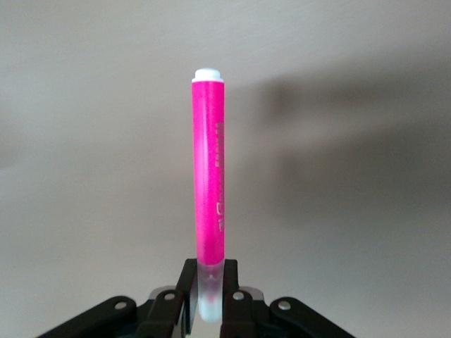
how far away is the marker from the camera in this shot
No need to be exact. 12 cm
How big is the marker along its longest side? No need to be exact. 13 cm
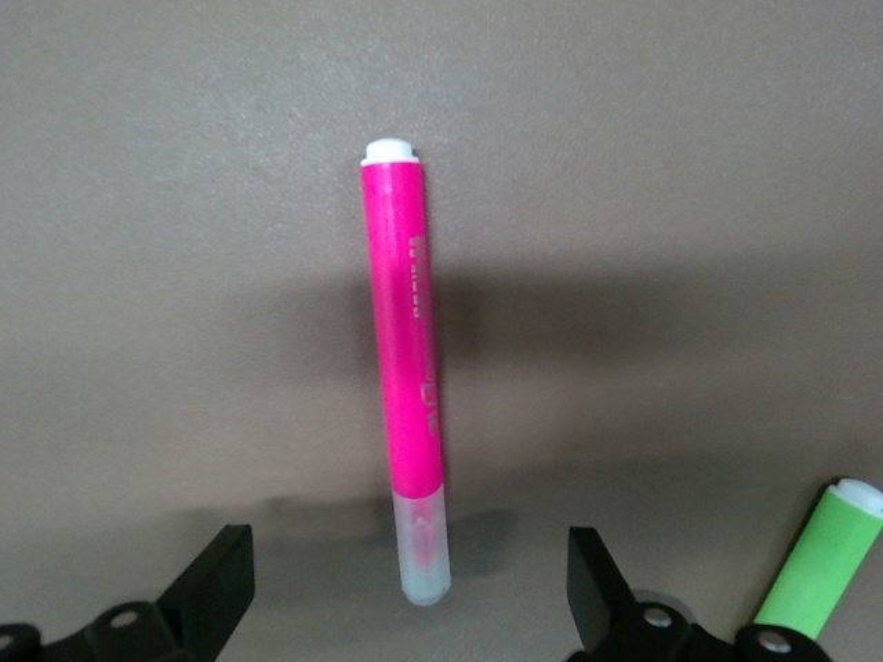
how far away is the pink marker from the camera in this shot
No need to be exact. 13 cm
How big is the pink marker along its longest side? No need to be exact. 13 cm
